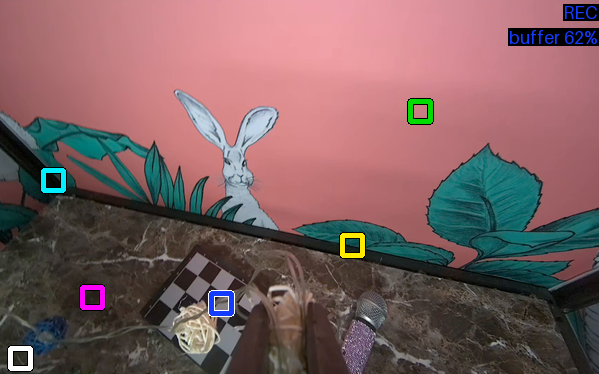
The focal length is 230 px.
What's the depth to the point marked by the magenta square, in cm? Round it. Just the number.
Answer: 42
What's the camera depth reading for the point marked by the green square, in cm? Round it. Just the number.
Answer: 32
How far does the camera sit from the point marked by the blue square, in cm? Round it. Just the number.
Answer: 41
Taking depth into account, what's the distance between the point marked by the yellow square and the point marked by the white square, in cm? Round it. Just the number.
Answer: 63
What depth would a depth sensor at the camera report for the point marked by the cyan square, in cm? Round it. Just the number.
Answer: 58
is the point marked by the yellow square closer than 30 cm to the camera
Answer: no
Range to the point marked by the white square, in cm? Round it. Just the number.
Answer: 36
